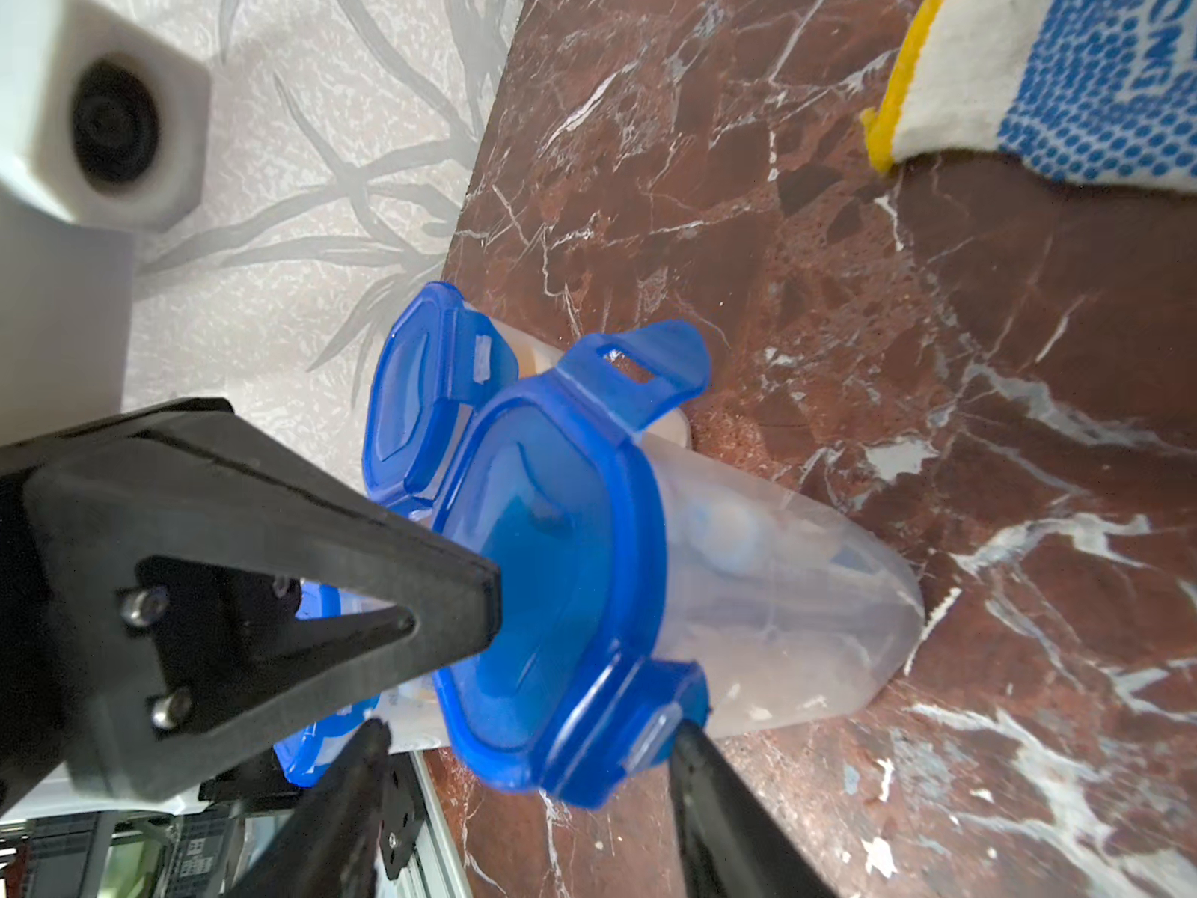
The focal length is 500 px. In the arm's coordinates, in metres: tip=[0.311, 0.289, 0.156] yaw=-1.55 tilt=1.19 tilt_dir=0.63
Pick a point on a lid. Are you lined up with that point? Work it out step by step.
Lid: pixel (562, 709)
Going straight down, the gripper lands at: (534, 739)
Error right in the picture ≈ 0.009 m
Error up in the picture ≈ 0.005 m
Picture right, in the arm's axes = (cos(yaw), sin(yaw)) = (cos(-1.55), sin(-1.55)) = (0.021, -1.000)
Picture up, in the arm's axes = (-sin(yaw), cos(yaw)) = (1.000, 0.021)
Move = error right × picture right + error up × picture up = 0.009 × (0.021, -1.000) + 0.005 × (1.000, 0.021) = (0.005, -0.009) m
Target = tip + move = (0.311, 0.289) + (0.005, -0.009) = (0.316, 0.280) m
Distance to move = √(0.005² + (-0.009)²) = 0.010 m
Lined up (within 0.02 m)? 0.010 < 0.02, so yes
